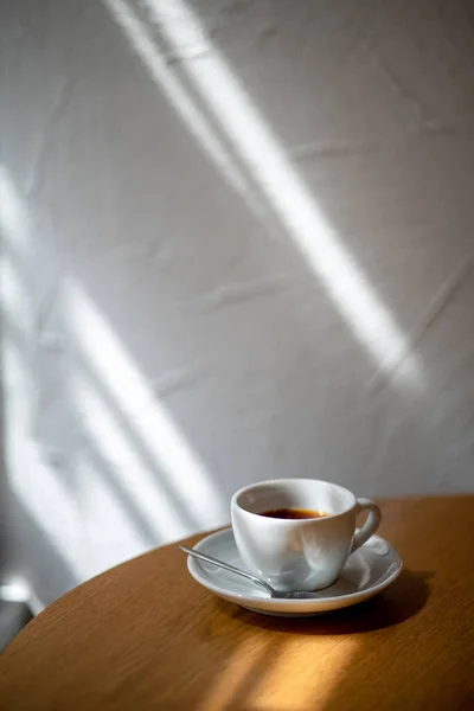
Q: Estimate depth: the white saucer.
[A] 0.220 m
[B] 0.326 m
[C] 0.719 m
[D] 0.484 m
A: [C] 0.719 m
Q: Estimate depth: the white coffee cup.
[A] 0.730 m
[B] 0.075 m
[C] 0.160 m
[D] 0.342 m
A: [A] 0.730 m
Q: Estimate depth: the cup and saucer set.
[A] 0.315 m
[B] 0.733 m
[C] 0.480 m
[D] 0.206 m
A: [B] 0.733 m
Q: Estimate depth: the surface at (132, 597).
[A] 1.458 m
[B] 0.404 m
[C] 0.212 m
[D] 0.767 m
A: [D] 0.767 m
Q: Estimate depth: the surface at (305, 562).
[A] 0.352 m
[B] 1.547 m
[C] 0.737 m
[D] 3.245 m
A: [C] 0.737 m
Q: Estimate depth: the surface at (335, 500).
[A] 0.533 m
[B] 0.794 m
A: [B] 0.794 m
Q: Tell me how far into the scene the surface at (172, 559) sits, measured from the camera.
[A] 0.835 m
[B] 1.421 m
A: [A] 0.835 m
